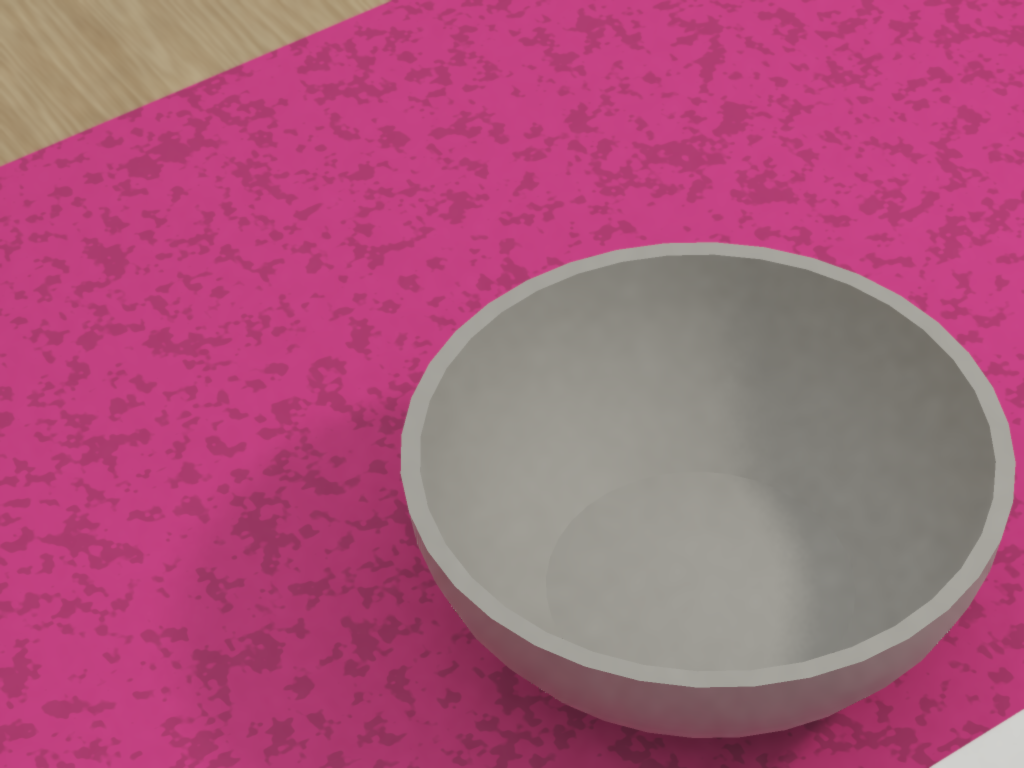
The actual distance between the bowl near (706, 485) and the spot at (833, 624) is close to 4 cm.
Between the spot at (409, 505) and the spot at (798, 569), the distance is 7 cm.
The spot at (798, 569) has a depth from the camera of 48 cm.
As the crow flies, the spot at (857, 568) to the spot at (743, 671) is 6 cm.
The spot at (905, 215) is at a depth of 55 cm.
The segment joining the spot at (905, 215) and the spot at (854, 440) has a length of 7 cm.
The image puts the bowl near (706, 485) at a depth of 50 cm.
